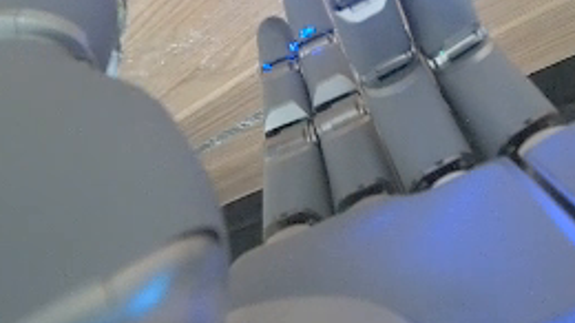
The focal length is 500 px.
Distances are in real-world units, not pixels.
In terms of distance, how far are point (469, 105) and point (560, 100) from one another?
0.52 meters

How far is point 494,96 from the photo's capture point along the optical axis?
0.313ft

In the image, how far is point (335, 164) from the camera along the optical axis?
119 mm

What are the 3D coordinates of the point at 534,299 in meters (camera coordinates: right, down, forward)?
(0.031, 0.016, 0.060)

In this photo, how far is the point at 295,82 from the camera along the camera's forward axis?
0.14 metres

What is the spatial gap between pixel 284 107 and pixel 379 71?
3.4cm

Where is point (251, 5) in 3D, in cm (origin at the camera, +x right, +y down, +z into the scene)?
(-2.3, -9.7, 32.7)

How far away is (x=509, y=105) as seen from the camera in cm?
9.2

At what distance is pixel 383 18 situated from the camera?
0.11m

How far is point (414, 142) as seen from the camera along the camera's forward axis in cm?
10.1

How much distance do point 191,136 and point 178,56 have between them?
7.27 inches

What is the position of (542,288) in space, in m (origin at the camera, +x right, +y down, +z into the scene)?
(0.032, 0.014, 0.061)

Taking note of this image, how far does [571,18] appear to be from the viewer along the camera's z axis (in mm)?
425

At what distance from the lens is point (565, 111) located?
53.2 cm

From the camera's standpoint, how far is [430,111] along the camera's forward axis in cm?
10.2

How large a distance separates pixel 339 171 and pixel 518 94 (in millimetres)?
44

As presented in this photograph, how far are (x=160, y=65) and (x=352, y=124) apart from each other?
29.6 cm
